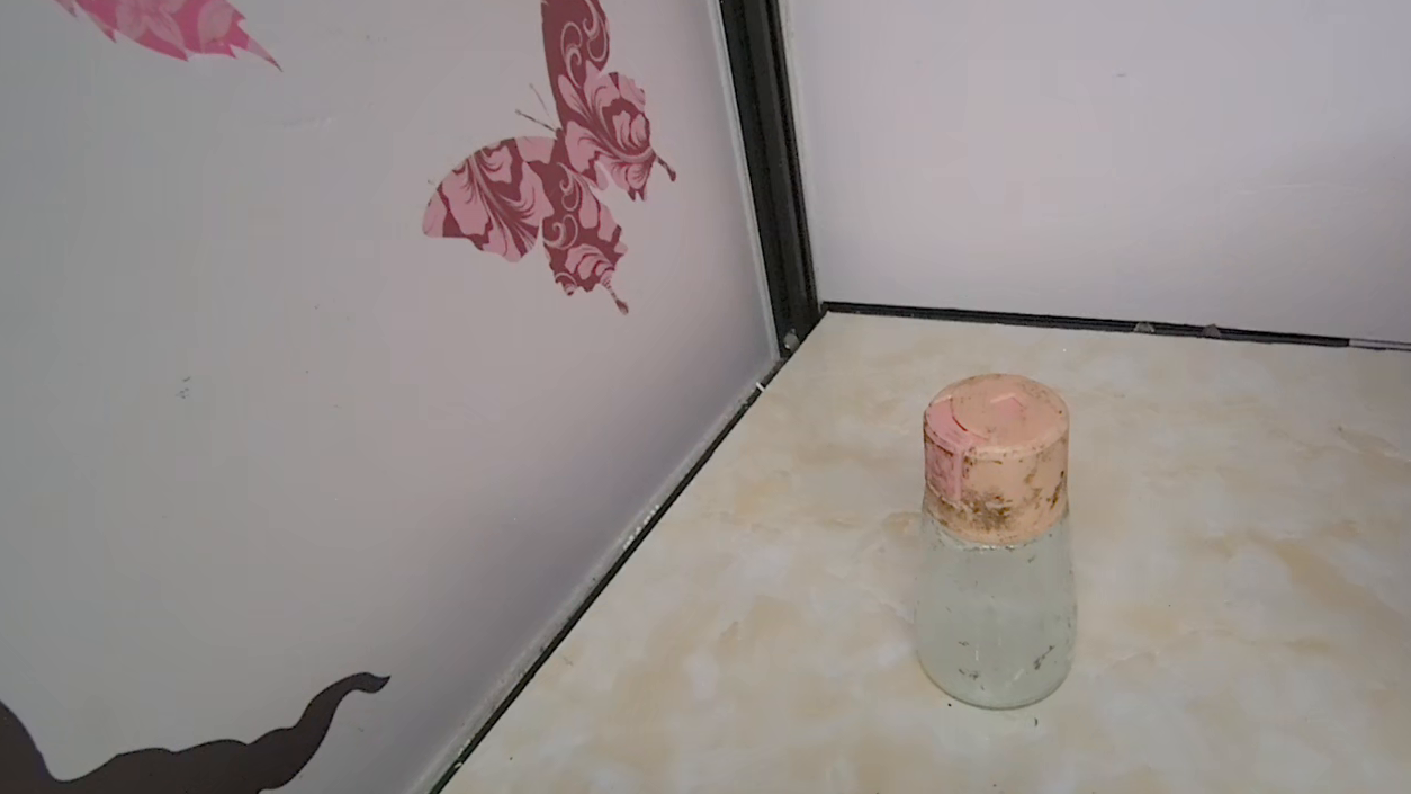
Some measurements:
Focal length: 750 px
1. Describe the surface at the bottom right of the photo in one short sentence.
It is a cream and beige surface with a marble-like pattern.
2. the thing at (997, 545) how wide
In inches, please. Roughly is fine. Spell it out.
two inches
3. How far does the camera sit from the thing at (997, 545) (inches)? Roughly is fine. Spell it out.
ten inches
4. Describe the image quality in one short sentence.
The image is slightly soft and grainy, with dim, muted lighting.
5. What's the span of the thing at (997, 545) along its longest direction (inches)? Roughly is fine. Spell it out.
five inches
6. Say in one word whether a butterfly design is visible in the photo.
Yes
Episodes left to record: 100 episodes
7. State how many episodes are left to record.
100 episodes
